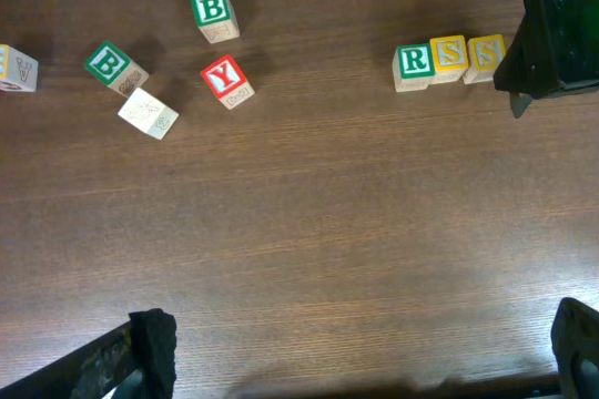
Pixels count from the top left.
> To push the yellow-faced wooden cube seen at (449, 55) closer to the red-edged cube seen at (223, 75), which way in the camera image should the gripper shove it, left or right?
left
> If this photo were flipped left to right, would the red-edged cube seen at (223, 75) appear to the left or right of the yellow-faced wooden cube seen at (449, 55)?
right
